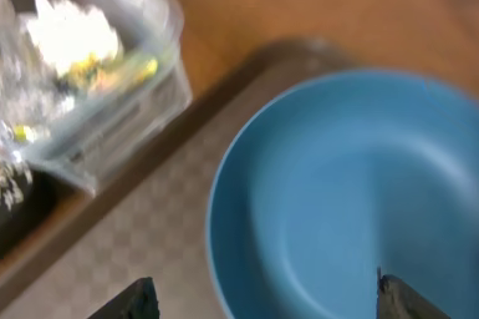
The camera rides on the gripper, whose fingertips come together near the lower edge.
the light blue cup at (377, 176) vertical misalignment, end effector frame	down 2.2 inches
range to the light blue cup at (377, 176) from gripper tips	8.3 inches
